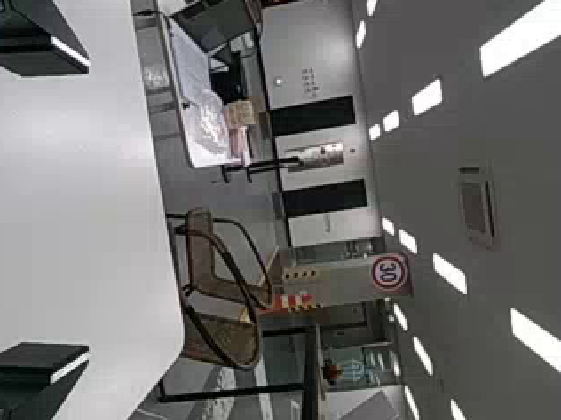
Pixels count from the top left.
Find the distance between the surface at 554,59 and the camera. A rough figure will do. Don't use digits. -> two hundred fifty-four centimetres
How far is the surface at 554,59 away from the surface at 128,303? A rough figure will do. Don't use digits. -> three hundred seven centimetres
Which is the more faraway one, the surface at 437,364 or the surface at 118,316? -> the surface at 437,364
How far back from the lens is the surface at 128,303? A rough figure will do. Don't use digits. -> forty-nine centimetres
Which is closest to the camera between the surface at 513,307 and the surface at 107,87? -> the surface at 107,87
